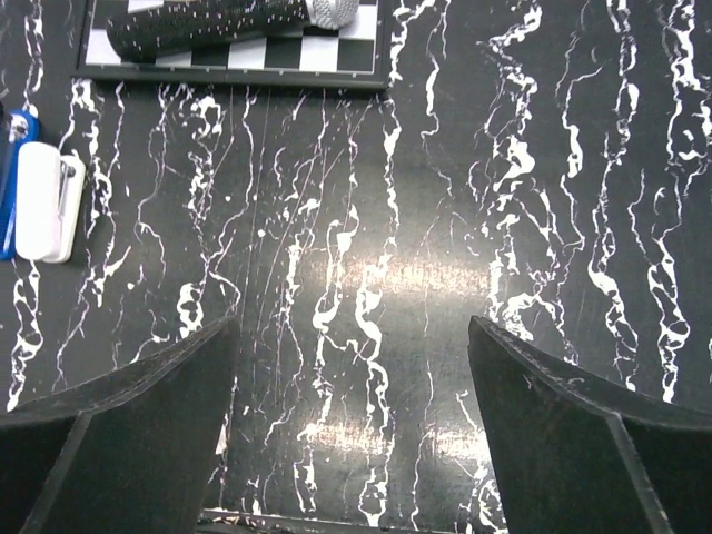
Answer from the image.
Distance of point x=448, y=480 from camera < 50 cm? yes
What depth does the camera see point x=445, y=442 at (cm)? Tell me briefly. The camera sees point x=445, y=442 at a depth of 39.1 cm.
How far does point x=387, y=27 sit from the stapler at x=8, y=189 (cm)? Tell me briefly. The segment joining the stapler at x=8, y=189 and point x=387, y=27 has a length of 40.4 cm.
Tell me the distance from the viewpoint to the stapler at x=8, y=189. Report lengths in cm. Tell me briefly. Measured from the camera, the stapler at x=8, y=189 is 42.3 cm away.
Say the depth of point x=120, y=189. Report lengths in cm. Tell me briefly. The range from the camera to point x=120, y=189 is 43.2 cm.
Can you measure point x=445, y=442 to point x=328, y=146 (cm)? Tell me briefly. distance from point x=445, y=442 to point x=328, y=146 is roughly 30.0 cm
